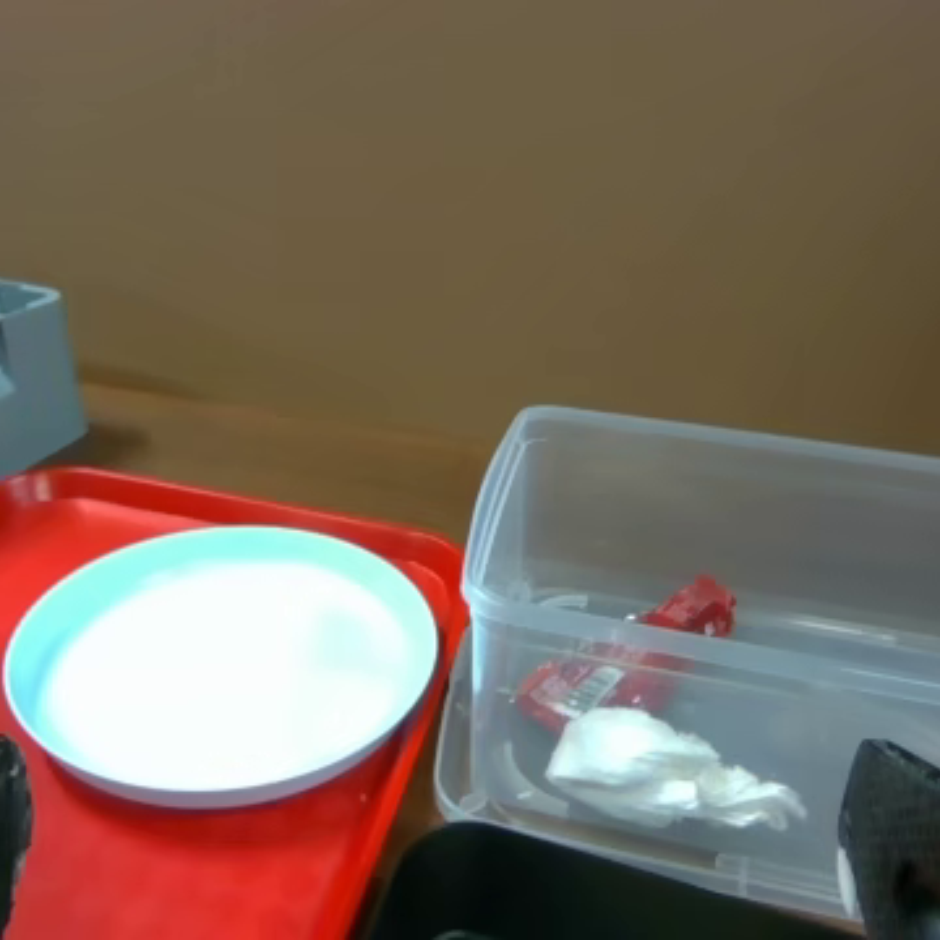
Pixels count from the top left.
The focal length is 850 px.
| the white tissue size along longest axis | 7.0 centimeters |
